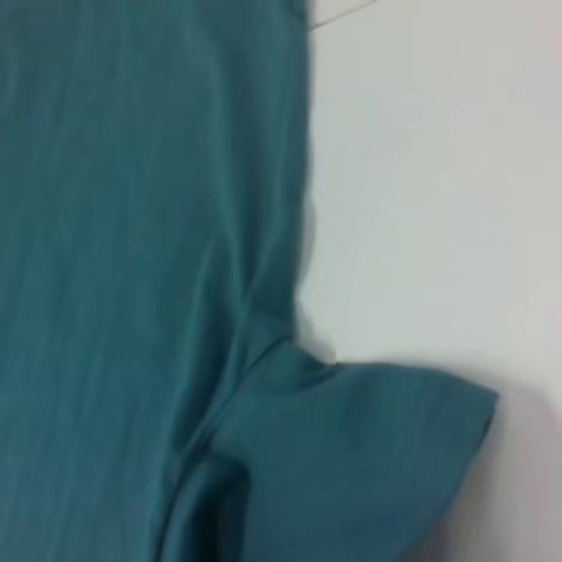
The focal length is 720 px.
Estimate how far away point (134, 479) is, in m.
0.28
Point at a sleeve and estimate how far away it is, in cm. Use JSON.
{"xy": [354, 452], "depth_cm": 23.7}
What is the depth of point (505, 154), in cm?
25.9
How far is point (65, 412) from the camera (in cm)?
32.3
